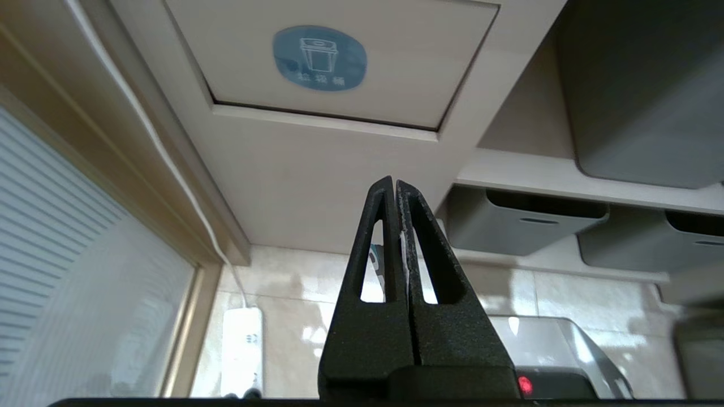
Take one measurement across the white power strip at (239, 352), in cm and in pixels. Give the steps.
Real size ≈ 9.0 cm
Edges: (221, 352), (262, 352)
Apparent size = 262 - 221 = 41 px
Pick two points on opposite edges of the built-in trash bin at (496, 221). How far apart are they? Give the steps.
Real size ≈ 28.5 cm
Edges: (449, 216), (580, 230)
Apparent size = √((580 - 449)² + (230 - 216)²) = 132 px
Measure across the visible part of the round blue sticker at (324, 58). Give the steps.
Real size ≈ 9.7 cm
Edges: (273, 51), (366, 65)
Apparent size = √((366 - 273)² + (65 - 51)²) = 94 px
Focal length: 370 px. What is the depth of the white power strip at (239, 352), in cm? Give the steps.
Depth = focal length × real size / apparent size = 370 × 9.0 / 41 = 81.2 cm
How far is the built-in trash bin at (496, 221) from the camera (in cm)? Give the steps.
Depth = focal length × real size / apparent size = 370 × 28.5 / 132 = 79.9 cm
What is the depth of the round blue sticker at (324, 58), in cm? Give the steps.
Depth = focal length × real size / apparent size = 370 × 9.7 / 94 = 38.2 cm
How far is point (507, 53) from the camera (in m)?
0.35
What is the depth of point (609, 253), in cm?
87.5
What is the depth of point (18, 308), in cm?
38.1
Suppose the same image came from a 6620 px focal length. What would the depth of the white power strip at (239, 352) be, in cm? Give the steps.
Depth = focal length × real size / apparent size = 6620 × 9.0 / 41 = 1453.2 cm
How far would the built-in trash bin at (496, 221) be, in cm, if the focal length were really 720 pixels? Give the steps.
Depth = focal length × real size / apparent size = 720 × 28.5 / 132 = 155.5 cm
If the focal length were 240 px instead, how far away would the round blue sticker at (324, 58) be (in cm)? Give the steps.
Depth = focal length × real size / apparent size = 240 × 9.7 / 94 = 24.8 cm
